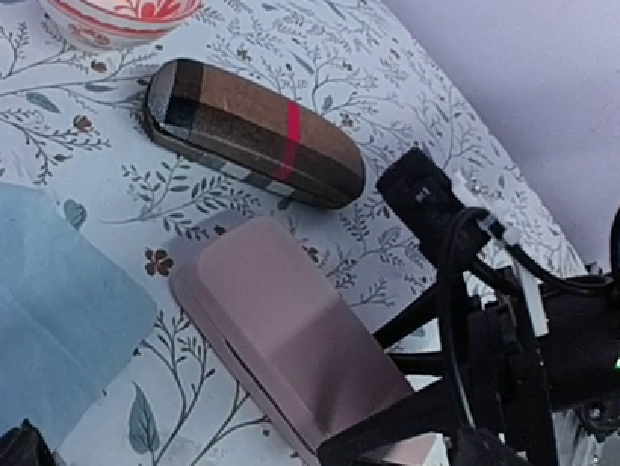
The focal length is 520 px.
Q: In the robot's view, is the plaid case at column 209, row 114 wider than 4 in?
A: No.
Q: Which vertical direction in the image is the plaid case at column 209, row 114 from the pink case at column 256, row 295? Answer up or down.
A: Up.
